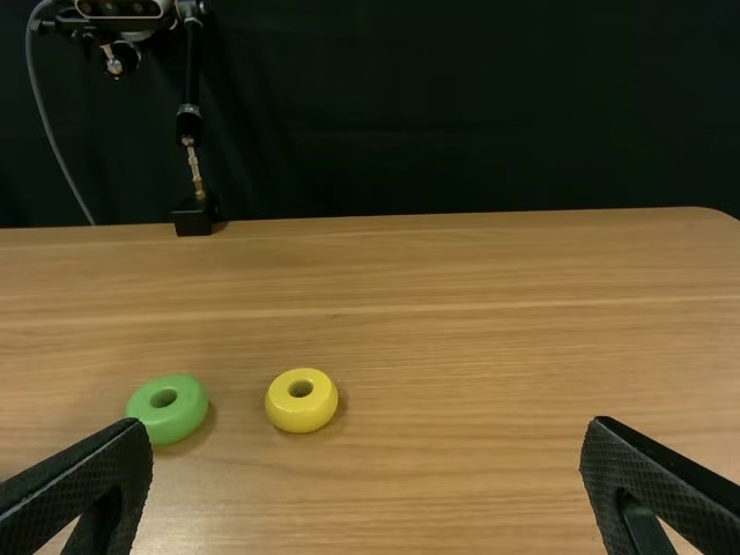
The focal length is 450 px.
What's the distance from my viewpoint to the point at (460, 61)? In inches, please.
24.7 inches

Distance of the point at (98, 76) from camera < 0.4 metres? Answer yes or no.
no

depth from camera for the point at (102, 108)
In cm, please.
65.4 centimetres

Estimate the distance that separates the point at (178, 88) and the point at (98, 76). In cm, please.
11.3 centimetres

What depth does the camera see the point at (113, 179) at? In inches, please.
27.9 inches

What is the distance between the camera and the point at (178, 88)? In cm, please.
63.8 centimetres

